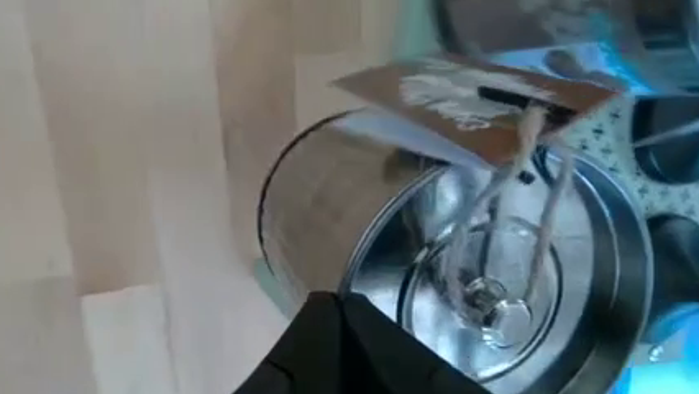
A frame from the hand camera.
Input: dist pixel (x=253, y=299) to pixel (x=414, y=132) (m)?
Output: 0.235 m
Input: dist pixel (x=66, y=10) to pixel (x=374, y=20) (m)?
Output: 0.177 m
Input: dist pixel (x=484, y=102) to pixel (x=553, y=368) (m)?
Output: 0.075 m
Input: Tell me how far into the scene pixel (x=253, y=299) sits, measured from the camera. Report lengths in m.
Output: 0.335 m
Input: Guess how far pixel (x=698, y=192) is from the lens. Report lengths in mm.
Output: 294 mm
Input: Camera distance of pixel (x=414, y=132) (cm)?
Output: 12.9 cm
